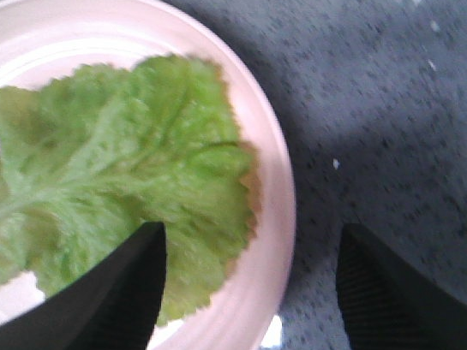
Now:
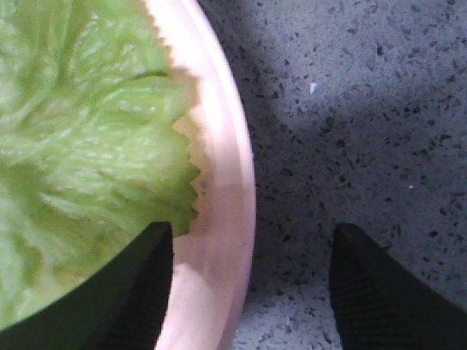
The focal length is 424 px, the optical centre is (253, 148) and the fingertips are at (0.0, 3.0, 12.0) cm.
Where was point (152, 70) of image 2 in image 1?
[226, 141]
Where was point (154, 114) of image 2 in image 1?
[227, 170]
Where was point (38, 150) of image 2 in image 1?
[142, 187]
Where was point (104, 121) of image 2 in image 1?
[192, 172]
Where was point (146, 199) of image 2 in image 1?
[212, 230]
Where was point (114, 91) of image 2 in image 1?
[200, 152]
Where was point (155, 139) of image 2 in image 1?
[225, 187]
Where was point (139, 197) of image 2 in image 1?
[207, 227]
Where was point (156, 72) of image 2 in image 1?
[229, 142]
